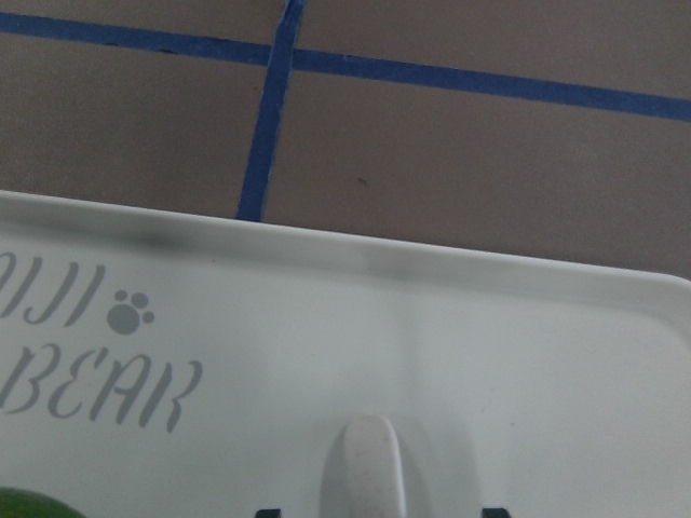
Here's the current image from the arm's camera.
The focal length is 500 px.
At what distance from the camera does the spot at [276, 334] appear? No need to be exact.
approx. 18 cm
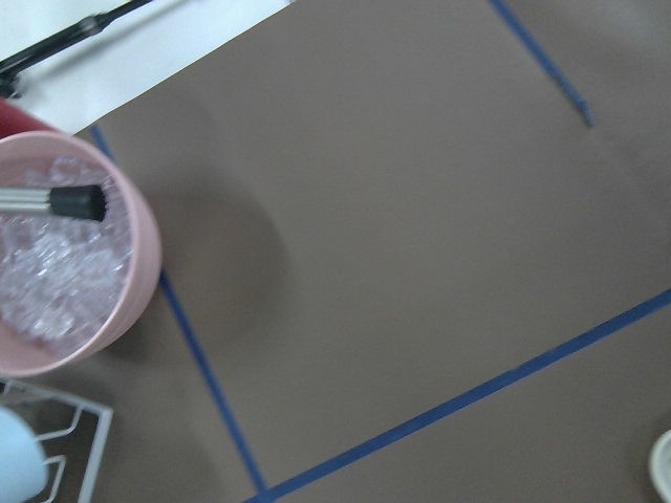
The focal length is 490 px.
At what distance from the camera does the spot at [646, 99] appear? No need to be exact.
approx. 40 cm
